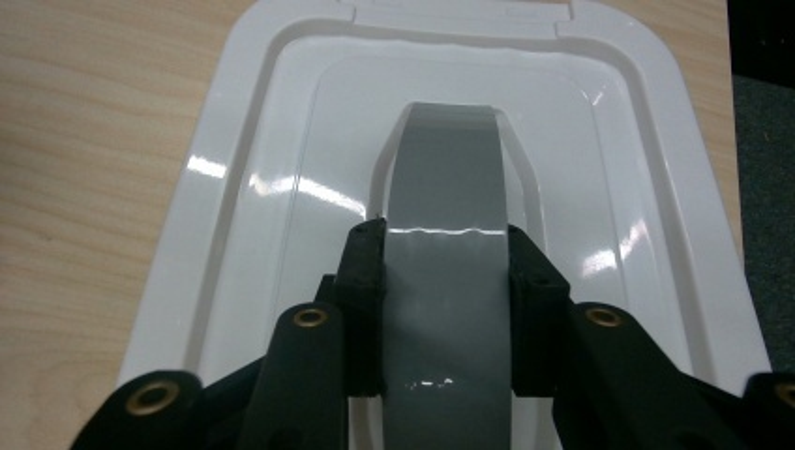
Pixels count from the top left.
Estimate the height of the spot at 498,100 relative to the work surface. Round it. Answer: 0 centimeters.
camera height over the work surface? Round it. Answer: 14 centimeters.
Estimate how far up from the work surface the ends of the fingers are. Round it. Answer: 3 centimeters.
